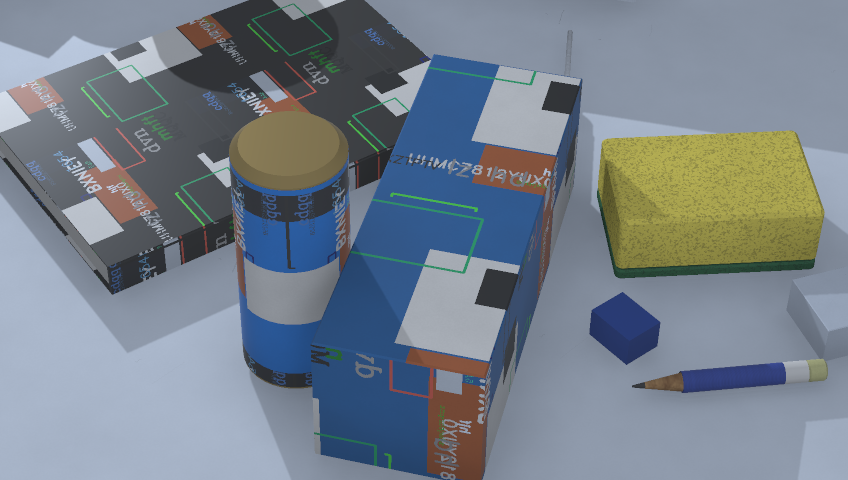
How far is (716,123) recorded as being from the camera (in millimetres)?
1084

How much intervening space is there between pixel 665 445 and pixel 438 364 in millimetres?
132

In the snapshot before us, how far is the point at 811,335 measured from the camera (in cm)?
95.3

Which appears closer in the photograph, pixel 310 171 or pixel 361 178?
pixel 310 171

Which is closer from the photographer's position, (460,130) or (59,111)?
(460,130)

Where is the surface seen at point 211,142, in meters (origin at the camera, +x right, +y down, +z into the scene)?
(-0.113, -0.052, 1.037)

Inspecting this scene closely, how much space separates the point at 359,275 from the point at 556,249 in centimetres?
15.8

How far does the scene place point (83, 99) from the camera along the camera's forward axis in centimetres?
106.3

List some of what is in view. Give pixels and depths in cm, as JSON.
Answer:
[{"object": "can", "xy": [288, 237], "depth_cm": 86.0}, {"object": "block", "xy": [624, 328], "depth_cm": 94.0}]

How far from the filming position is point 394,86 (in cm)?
107.5

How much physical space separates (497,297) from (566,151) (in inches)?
5.31

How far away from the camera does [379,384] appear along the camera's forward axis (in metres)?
0.857

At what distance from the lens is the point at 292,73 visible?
1083 mm

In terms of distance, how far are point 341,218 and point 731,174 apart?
22.9 centimetres

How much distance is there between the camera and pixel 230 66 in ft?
3.565

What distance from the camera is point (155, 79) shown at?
107.7cm

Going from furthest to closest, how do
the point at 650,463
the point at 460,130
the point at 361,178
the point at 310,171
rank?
1. the point at 361,178
2. the point at 460,130
3. the point at 650,463
4. the point at 310,171

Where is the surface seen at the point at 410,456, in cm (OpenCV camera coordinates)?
(-0.6, 9.9, 88.4)
